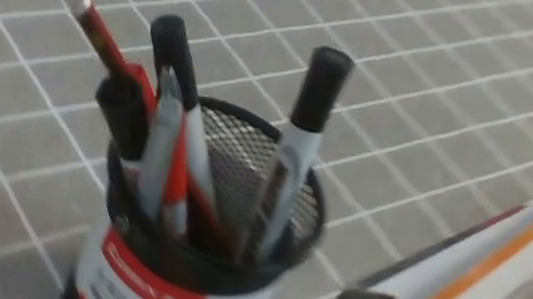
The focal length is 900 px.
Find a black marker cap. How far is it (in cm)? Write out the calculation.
Location: (329, 66)
Endpoints: (299, 128), (337, 50)
Apparent span = √((337 − 299)² + (128 − 50)²) = 87 px
True span ≈ 3.1 cm
Depth = focal length × true span / apparent span = 900 × 3.1 / 87 = 32.1 cm
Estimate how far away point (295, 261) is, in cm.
34.6
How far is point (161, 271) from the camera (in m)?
0.336
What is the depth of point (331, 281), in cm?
47.5
